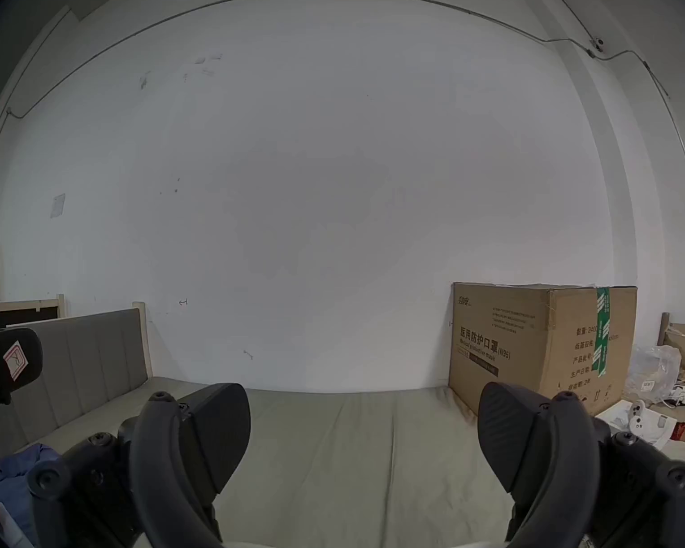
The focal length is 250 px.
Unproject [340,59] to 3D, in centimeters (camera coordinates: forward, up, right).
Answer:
(109.0, 119.1, -3.6)

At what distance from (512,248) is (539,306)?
27.34 inches

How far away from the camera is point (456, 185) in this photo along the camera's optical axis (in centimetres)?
108.2

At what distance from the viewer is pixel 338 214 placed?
1.081 m

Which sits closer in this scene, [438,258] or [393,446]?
[393,446]

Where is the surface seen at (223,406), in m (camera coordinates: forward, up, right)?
(0.073, -0.044, -0.041)

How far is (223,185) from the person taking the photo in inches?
42.12

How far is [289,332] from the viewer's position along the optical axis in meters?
1.068

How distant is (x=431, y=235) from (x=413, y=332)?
1.460 feet

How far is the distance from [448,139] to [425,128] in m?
0.128

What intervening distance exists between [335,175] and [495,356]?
96.5cm

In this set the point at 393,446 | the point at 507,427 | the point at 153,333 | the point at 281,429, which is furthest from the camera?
the point at 153,333

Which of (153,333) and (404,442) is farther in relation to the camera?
(153,333)

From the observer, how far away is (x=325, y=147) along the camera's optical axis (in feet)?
3.556

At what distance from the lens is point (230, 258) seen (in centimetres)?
106.7

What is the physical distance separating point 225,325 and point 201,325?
0.126m

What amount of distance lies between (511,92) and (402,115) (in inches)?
31.88

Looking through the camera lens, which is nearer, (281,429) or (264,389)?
(281,429)

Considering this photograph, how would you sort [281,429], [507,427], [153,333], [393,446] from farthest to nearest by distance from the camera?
1. [153,333]
2. [281,429]
3. [393,446]
4. [507,427]

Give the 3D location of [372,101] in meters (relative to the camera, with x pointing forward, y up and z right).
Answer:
(1.086, 0.870, 0.134)

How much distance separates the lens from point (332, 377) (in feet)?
3.497

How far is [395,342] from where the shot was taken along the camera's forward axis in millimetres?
1076

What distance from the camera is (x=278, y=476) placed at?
0.503 meters
